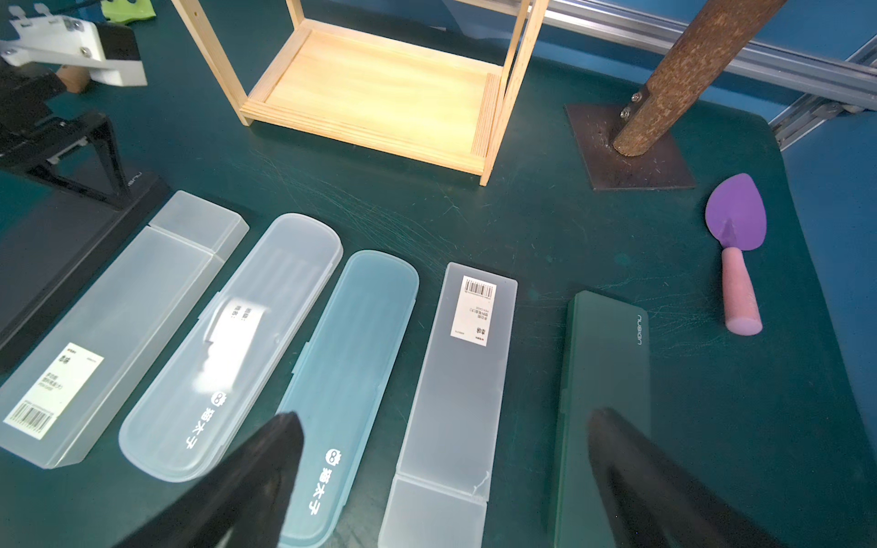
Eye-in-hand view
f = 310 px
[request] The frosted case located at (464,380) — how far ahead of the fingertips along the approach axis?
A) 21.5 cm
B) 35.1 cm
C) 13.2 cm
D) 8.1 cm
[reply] C
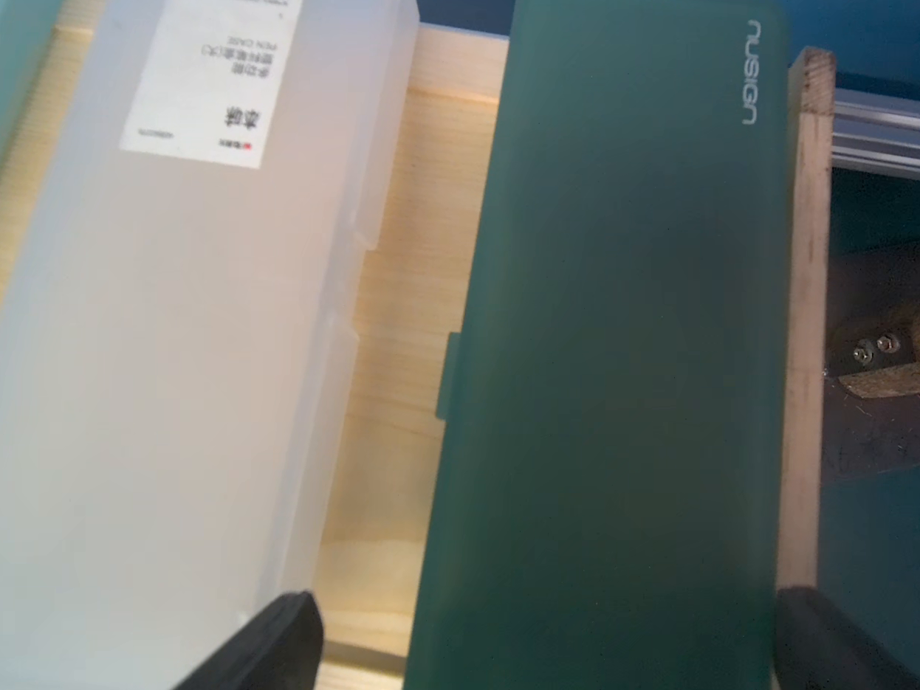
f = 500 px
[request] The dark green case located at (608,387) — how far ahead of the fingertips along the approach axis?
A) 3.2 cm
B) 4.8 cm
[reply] A
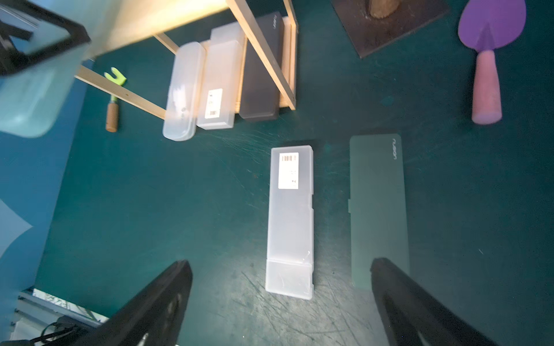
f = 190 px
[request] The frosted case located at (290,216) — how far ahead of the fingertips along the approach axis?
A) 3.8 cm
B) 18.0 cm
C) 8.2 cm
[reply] B
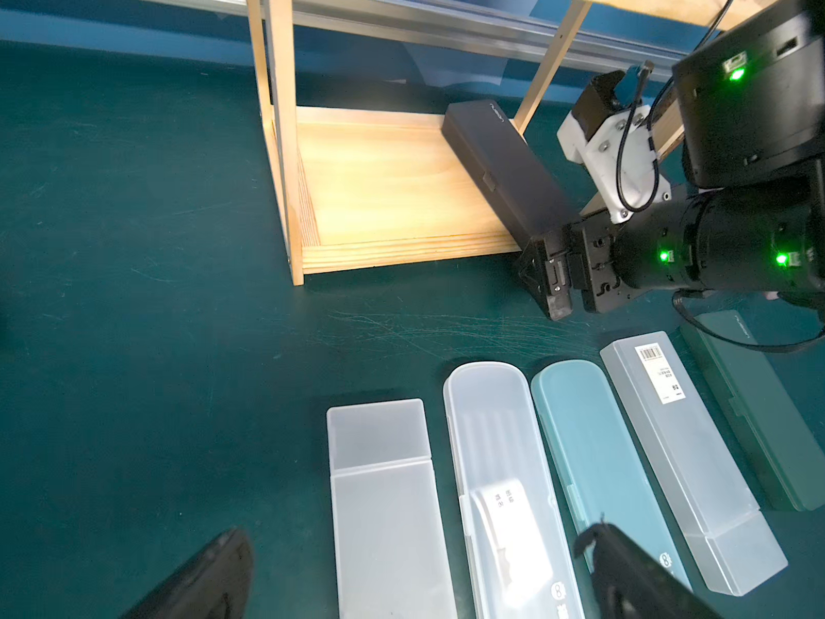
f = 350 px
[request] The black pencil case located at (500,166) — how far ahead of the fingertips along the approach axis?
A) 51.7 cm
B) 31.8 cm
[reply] B
